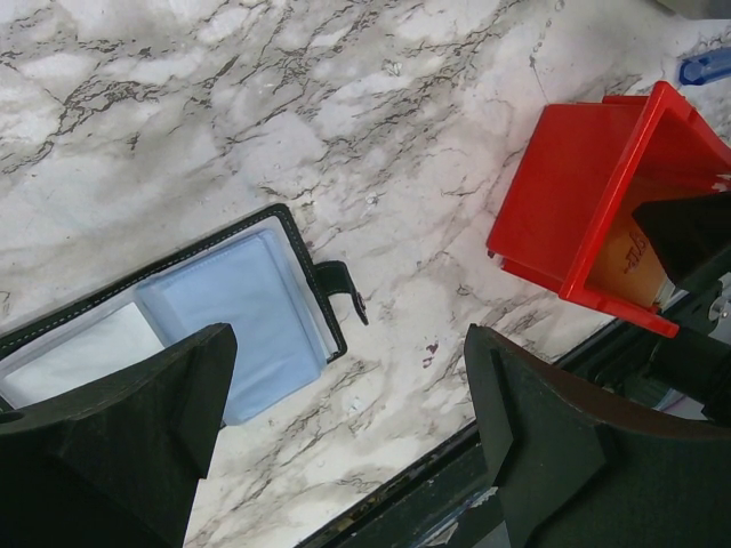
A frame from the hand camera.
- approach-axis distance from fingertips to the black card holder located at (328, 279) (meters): 0.082
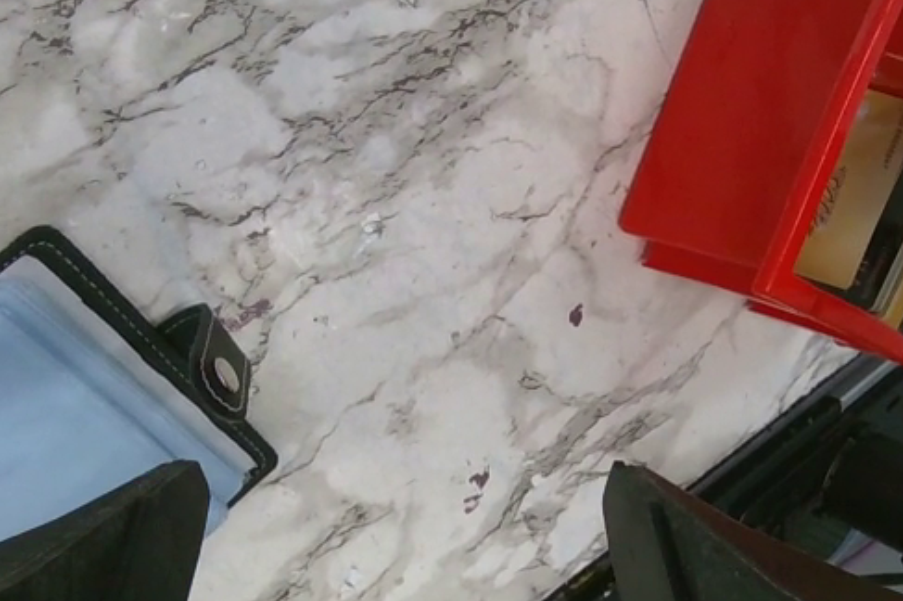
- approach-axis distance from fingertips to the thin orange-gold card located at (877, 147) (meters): 0.212
